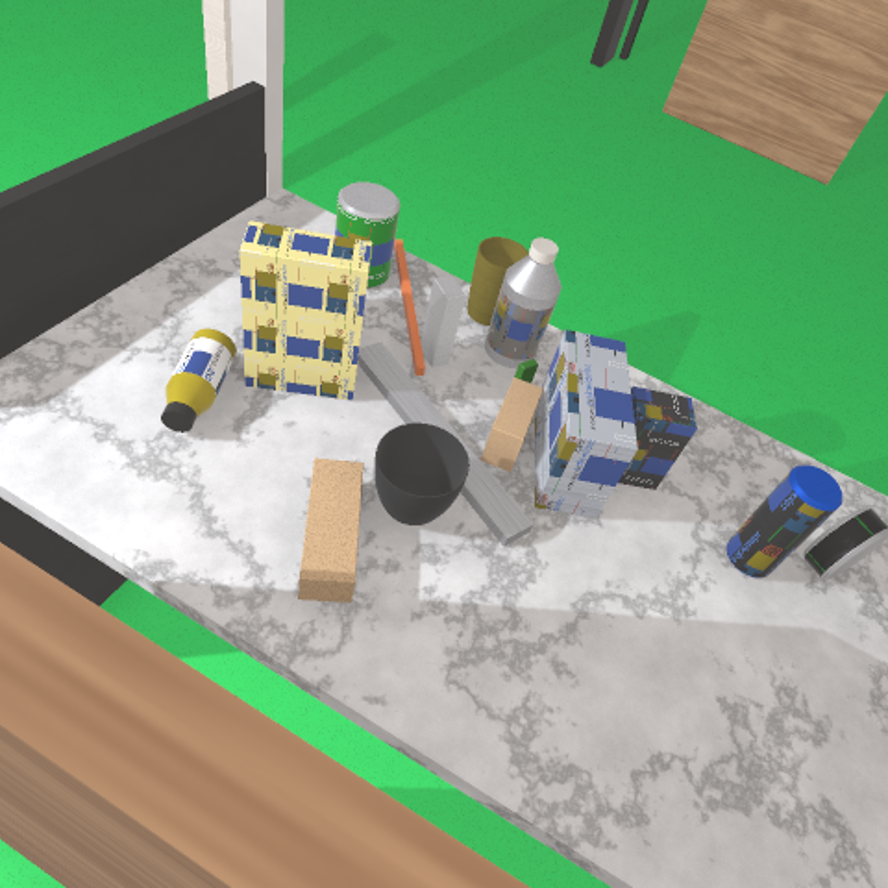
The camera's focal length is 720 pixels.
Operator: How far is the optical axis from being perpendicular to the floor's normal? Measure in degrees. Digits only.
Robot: 49
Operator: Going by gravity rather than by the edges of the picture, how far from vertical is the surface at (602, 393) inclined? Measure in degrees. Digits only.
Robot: 90
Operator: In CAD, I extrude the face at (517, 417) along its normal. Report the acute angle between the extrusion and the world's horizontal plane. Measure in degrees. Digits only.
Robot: 90
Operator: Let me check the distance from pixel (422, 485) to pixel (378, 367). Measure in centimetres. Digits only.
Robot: 16.2
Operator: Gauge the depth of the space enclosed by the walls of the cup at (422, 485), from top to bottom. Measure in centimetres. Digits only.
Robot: 6.4
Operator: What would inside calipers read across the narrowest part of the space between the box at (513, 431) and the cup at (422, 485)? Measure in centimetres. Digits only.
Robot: 5.1
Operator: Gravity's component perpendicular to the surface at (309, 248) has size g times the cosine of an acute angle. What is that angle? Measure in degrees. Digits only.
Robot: 0
